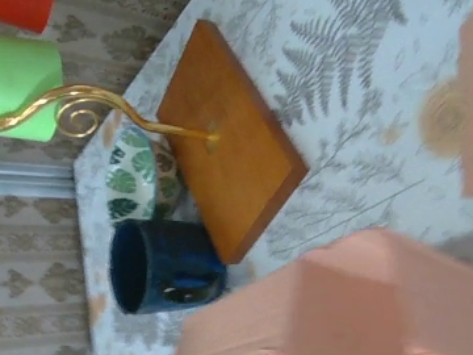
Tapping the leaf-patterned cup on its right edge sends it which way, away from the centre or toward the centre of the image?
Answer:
Away from the centre.
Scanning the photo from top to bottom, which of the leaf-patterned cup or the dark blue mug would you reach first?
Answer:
The leaf-patterned cup.
